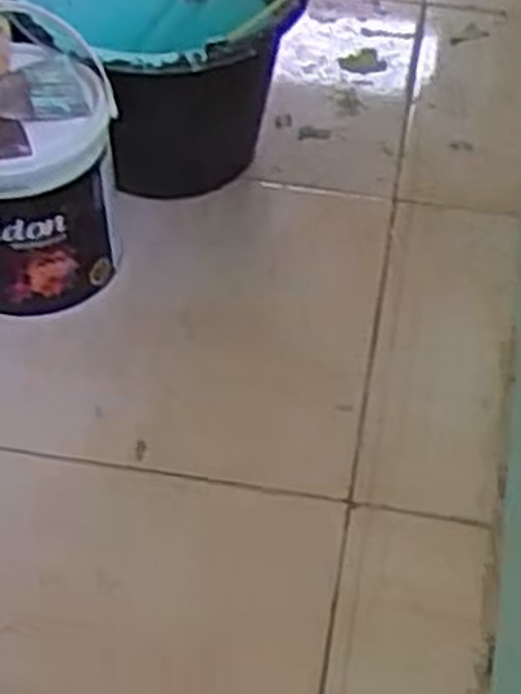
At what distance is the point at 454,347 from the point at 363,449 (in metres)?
0.154

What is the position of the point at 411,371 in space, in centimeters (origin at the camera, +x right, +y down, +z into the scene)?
(14.6, 2.4, 100.2)

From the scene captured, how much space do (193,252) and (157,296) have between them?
91 millimetres

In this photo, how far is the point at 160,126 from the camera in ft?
3.485

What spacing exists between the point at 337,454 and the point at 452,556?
0.148 meters

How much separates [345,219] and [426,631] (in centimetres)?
49.2

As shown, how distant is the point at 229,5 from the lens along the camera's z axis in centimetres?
112.5

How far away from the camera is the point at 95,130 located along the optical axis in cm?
93.2

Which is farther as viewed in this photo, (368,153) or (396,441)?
(368,153)

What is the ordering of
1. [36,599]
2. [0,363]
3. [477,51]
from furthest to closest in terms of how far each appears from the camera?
[477,51], [0,363], [36,599]

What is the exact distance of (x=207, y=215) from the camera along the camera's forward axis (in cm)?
115.2

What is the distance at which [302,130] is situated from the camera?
1.219m

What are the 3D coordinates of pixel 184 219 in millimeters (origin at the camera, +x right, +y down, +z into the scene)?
(-83, -138, 1158)

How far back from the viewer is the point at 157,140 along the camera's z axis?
1.081 meters

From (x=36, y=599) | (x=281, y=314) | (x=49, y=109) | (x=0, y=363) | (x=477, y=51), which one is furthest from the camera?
(x=477, y=51)

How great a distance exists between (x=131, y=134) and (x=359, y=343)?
317 mm

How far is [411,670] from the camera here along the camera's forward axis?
2.573 feet

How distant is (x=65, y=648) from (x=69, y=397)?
36.7cm

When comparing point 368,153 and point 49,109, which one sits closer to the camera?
point 49,109

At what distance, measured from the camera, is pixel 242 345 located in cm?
103.4

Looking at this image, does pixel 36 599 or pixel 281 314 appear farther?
pixel 281 314

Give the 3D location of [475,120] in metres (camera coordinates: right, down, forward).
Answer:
(0.250, -0.262, 1.224)

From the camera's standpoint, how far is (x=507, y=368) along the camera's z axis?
1.001 meters
